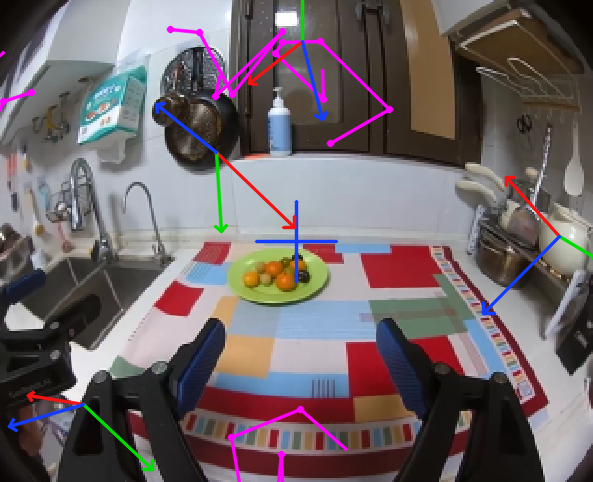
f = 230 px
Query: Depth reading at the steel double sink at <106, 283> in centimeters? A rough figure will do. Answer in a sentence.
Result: The depth is 52 cm.
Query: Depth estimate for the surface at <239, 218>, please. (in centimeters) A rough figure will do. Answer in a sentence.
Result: I'd estimate 63 cm.
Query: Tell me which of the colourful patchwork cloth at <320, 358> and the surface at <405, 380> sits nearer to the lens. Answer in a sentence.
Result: It looks like the surface at <405, 380> is nearer.
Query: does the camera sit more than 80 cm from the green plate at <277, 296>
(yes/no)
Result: no
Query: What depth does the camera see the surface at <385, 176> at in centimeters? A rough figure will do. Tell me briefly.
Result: 55 cm from the camera.
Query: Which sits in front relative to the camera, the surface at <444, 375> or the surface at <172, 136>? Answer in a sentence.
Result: That would be the surface at <444, 375>.
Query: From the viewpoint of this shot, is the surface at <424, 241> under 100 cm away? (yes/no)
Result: yes
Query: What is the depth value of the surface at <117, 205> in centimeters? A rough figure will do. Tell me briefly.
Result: Maybe 64 cm.
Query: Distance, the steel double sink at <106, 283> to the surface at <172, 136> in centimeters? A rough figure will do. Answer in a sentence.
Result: It comes to 47 cm.
